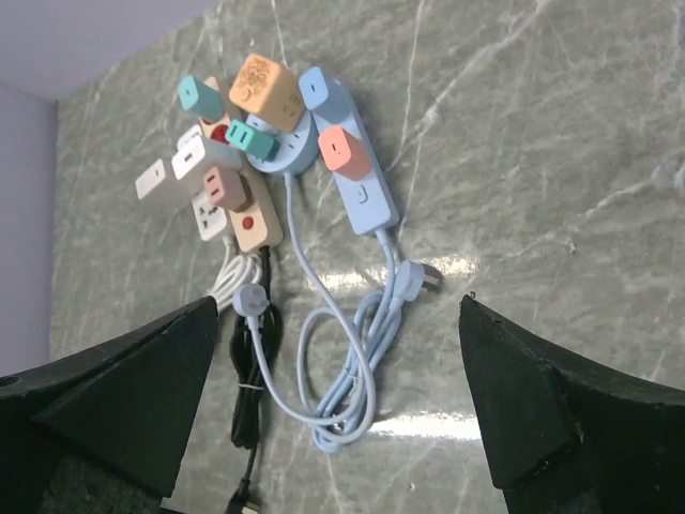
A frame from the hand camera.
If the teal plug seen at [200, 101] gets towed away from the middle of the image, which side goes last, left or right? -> Right.
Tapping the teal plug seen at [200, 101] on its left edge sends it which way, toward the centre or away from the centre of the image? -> Toward the centre.
